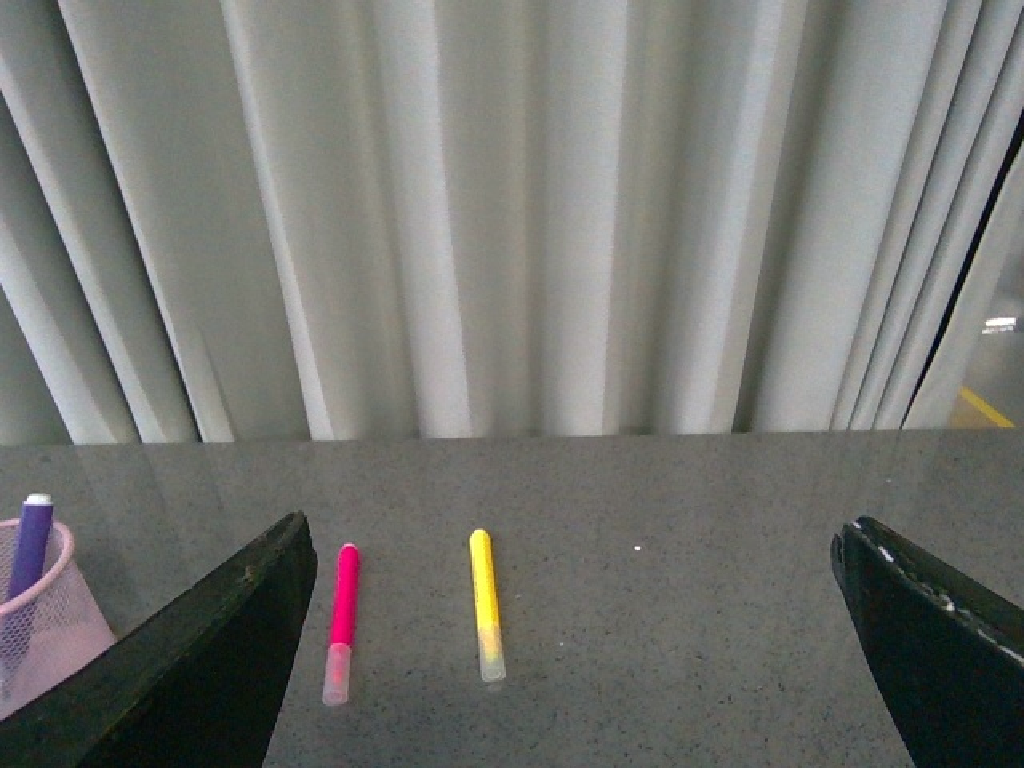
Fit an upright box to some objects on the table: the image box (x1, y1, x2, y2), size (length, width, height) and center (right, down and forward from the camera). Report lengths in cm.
- pink marker: [323, 542, 360, 706]; [12.9, 1.7, 1.5]; [-11.9, 16.5, 44.7] cm

